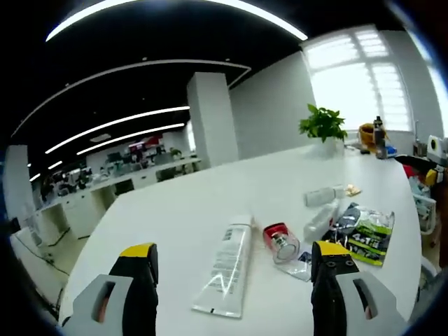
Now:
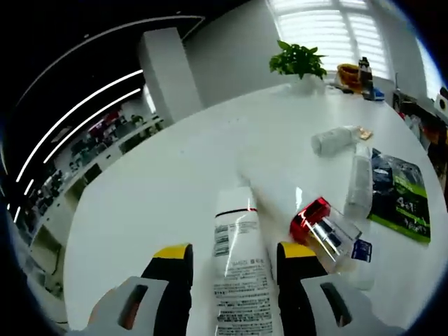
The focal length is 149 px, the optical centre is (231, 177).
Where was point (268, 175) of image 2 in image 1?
[267, 214]
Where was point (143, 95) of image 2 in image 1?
[185, 130]
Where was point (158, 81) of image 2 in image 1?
[202, 121]
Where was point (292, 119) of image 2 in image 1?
[302, 180]
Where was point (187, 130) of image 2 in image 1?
[221, 176]
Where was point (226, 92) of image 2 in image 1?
[262, 145]
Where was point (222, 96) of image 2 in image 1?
[258, 149]
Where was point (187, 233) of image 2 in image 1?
[209, 235]
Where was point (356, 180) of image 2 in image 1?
[315, 219]
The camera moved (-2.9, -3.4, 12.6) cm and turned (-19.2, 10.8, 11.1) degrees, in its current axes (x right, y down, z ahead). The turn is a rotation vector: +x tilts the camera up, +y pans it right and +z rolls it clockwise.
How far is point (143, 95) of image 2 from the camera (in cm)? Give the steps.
Match in image 1: (185, 130)
Lens distortion: too large to triangulate
Depth ≈ 375.3 cm
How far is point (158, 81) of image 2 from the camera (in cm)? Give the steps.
Match in image 1: (202, 121)
Lens distortion: too large to triangulate
Depth ≈ 190.1 cm
